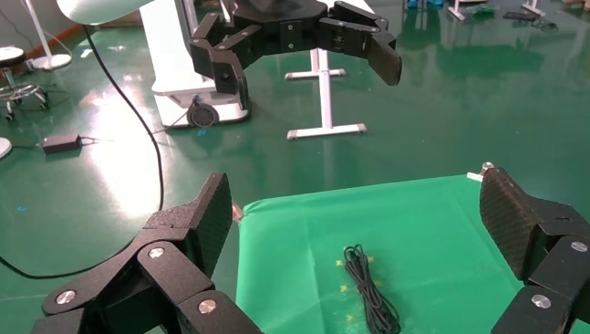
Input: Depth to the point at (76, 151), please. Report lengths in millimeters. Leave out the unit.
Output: 1896
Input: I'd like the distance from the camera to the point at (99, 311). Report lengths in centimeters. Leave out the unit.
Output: 9.2
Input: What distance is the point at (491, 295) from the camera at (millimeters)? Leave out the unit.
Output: 638
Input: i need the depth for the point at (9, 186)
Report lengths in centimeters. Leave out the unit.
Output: 170.1
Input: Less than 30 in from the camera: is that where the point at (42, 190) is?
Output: no
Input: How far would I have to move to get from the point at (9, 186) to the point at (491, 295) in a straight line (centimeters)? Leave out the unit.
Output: 182.2
